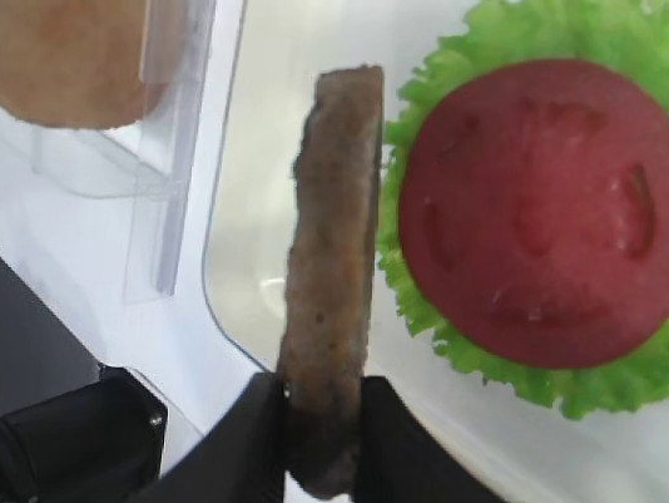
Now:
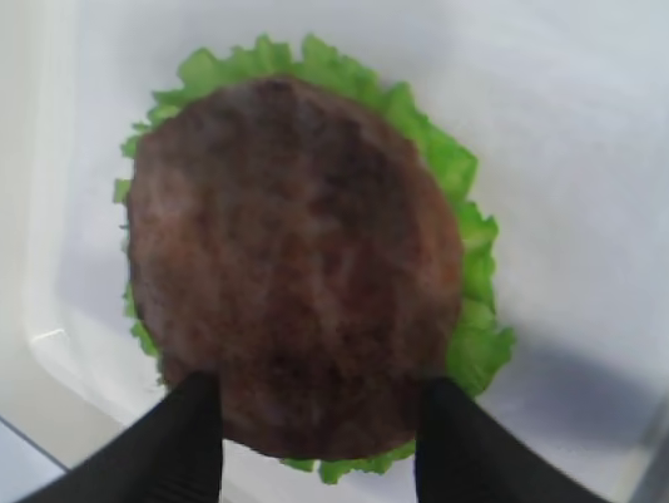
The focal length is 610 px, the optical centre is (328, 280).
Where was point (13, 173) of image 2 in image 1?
[267, 127]
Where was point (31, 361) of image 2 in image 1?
[260, 300]
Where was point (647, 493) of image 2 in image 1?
out of view
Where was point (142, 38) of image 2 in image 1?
out of view
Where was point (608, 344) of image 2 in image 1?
out of view
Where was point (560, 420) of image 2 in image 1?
out of view
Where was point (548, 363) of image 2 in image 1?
out of view
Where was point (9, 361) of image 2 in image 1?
[243, 298]
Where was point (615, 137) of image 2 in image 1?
out of view
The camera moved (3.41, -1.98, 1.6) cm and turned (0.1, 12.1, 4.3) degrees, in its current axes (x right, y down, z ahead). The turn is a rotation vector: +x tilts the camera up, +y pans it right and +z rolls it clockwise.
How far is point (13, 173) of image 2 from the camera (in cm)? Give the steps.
Same point in image 1: (267, 127)
Lens distortion: small
With the camera's turn undone = (267, 127) rotated by (-0.1, -12.1, -4.3) degrees = (120, 131)
Parallax in x = 120 - 13 = 107 px
Pixels from centre = 120 - 328 = -208 px
Depth = (focal length * move right - pixels from centre * move ahead) / parallax = (610 * 3.41 - (-208) * 1.6) / 107 = (2080.1 - (-332.8)) / 107 = 2412.9 / 107 = 22.6 cm
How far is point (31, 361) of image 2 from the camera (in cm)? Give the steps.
Same point in image 1: (260, 300)
Lens distortion: small
With the camera's turn undone = (260, 300) rotated by (-0.1, -12.1, -4.3) degrees = (126, 312)
Parallax in x = 126 - 31 = 95 px
Pixels from centre = 126 - 328 = -202 px
Depth = (focal length * move right - pixels from centre * move ahead) / parallax = (610 * 3.41 - (-202) * 1.6) / 95 = (2080.1 - (-323.2)) / 95 = 2403.3 / 95 = 25.3 cm
